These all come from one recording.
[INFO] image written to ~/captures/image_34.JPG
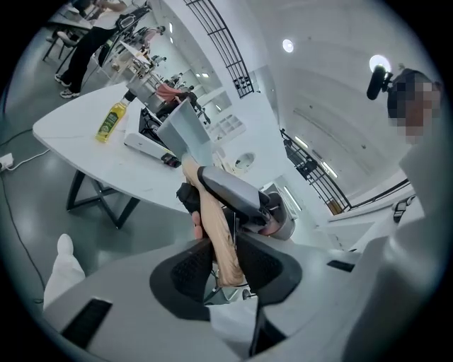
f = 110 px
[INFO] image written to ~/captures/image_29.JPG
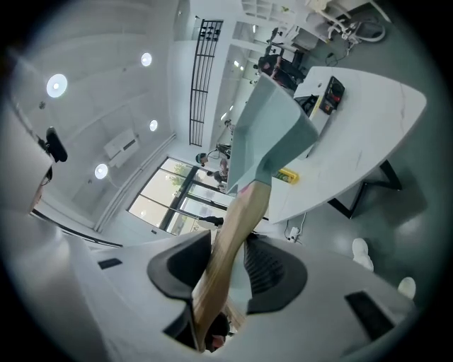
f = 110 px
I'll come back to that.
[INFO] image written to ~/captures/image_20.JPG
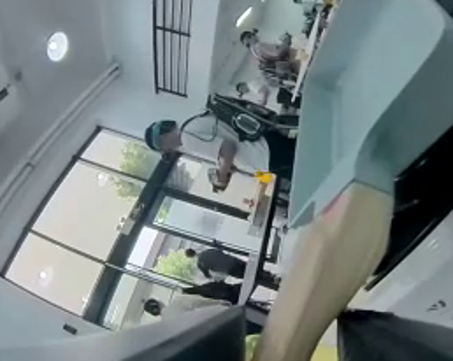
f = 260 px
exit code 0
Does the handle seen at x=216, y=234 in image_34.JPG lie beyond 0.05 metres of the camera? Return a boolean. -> true
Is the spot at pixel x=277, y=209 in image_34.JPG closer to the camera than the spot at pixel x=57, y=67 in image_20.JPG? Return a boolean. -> true
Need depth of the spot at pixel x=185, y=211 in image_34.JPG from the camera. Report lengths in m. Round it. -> around 0.5 metres
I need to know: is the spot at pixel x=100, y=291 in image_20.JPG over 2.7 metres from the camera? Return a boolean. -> true
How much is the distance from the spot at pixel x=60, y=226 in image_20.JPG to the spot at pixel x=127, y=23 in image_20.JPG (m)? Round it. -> around 4.0 metres
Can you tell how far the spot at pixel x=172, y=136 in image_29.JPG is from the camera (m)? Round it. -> around 5.6 metres
